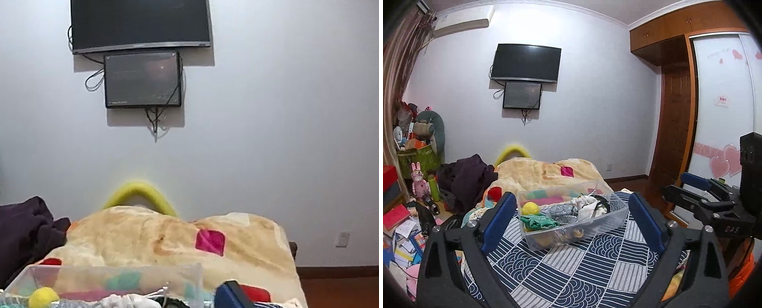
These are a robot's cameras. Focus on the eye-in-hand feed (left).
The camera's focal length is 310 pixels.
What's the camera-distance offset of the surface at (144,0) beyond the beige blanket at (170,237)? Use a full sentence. In this image, the surface at (144,0) is behind the beige blanket at (170,237) by roughly 0.64 m.
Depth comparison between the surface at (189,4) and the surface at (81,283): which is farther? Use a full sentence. Of the pair the surface at (189,4) and the surface at (81,283), the one farther out is the surface at (189,4).
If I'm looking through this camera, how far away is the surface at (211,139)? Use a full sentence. The estimated depth of the surface at (211,139) from the camera is 1.64 m.
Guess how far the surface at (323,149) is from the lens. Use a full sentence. Measured from the camera, the surface at (323,149) is 1.64 m away.
